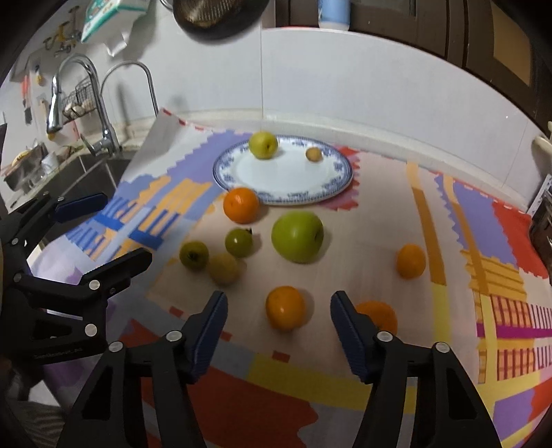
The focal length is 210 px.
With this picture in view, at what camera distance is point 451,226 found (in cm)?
24.5

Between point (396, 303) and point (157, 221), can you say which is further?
point (157, 221)

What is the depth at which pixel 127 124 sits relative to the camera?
19.97 inches

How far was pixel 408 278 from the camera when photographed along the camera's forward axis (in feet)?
0.61

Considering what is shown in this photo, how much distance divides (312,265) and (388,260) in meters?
0.09

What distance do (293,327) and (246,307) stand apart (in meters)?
0.05

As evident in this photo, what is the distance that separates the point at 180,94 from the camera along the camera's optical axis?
1.317 ft

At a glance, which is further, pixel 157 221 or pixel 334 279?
pixel 157 221

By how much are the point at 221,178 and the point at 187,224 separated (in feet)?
0.29

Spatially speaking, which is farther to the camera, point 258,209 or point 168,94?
point 168,94

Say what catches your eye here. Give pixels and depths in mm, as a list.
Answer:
- yellow-green fruit (263,145): 319 mm
- blue-rimmed white plate (293,196): 260 mm
- small brown fruit (314,153): 329 mm
- big green apple (297,236): 179 mm

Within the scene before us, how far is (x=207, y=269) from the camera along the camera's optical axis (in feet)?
0.66

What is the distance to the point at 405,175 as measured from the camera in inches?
12.88

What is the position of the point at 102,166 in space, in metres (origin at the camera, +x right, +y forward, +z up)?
(-0.549, 0.465, 0.220)

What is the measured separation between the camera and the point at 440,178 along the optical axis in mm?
323

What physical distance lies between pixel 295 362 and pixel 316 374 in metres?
0.02

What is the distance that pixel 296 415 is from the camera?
113mm

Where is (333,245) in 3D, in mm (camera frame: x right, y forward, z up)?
(57, 222, -9)
